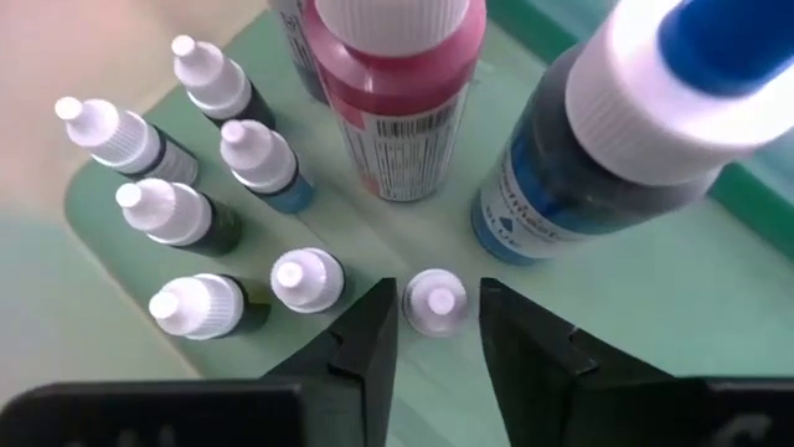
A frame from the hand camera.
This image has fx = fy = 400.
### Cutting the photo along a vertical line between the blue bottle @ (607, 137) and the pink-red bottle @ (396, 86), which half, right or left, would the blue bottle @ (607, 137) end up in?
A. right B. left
A

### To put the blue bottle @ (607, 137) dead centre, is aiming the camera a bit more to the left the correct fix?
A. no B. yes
A

